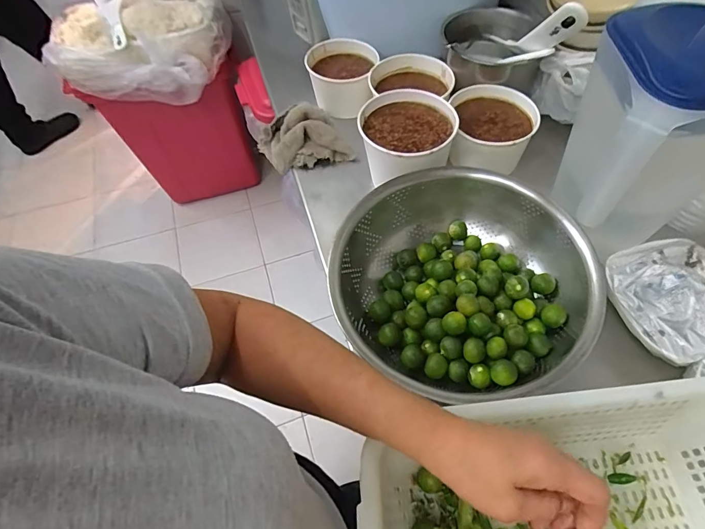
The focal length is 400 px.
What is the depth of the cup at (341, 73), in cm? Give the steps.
Edges: (341, 38), (342, 119)
Real size: about 14.7 cm
Size in the image = sqrt((342 - 341)^2 + (119 - 38)^2) = 81 px
Depth = focal length * real size / size in the image = 400 * 14.7 / 81 = 72.6 cm
